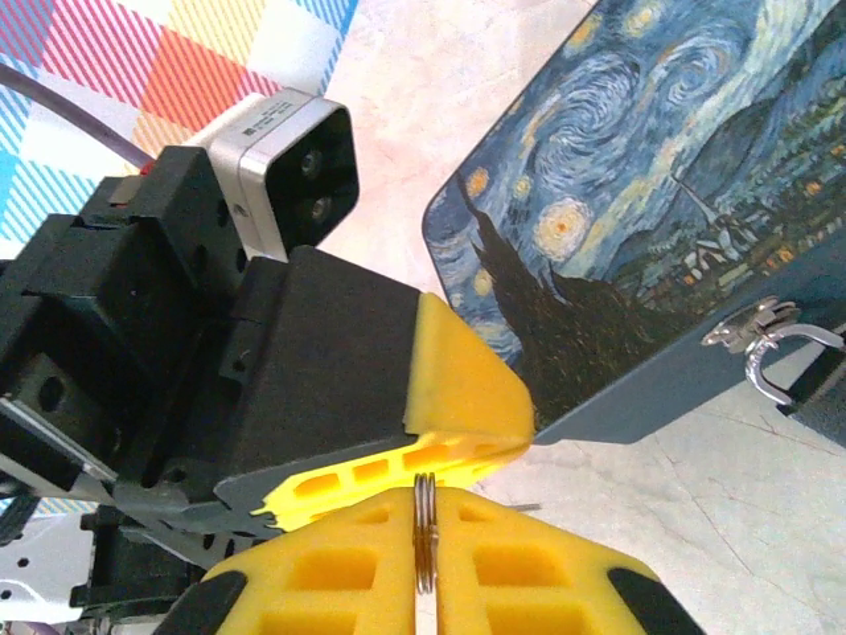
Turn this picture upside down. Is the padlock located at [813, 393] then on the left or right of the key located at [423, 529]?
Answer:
left
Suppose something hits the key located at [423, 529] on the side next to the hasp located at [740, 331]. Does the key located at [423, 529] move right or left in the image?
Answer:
left
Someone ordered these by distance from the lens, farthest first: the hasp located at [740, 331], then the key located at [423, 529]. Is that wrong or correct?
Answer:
correct
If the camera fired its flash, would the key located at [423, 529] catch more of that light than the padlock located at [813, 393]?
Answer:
yes
